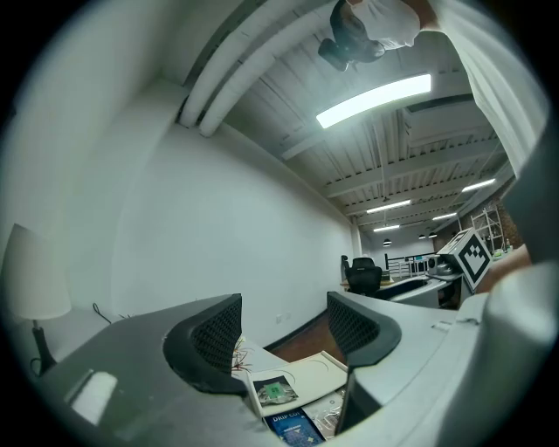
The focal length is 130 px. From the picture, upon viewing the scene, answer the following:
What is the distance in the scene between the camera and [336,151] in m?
1.955

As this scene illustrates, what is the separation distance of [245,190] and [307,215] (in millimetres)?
1237

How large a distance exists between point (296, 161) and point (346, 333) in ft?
7.933

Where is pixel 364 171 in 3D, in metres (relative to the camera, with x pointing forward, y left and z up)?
(2.318, -1.699, 1.066)

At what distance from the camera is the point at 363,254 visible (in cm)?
409.6

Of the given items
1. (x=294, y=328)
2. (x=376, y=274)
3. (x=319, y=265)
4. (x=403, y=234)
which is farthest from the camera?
(x=403, y=234)

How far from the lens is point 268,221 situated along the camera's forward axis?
62.72 inches

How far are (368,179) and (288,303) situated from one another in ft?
8.556

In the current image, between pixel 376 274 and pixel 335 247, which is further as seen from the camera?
pixel 335 247

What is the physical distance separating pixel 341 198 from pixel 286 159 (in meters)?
2.245

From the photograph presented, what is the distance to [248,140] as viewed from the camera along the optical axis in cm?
143.9

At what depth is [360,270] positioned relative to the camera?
1449 mm

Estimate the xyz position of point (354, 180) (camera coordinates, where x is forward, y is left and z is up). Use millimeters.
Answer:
(2457, -1514, 905)

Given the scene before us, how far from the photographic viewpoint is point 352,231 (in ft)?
13.592

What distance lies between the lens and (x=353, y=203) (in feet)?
12.018

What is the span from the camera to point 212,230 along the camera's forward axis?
109.1 centimetres

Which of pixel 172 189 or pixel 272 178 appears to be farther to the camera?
pixel 272 178
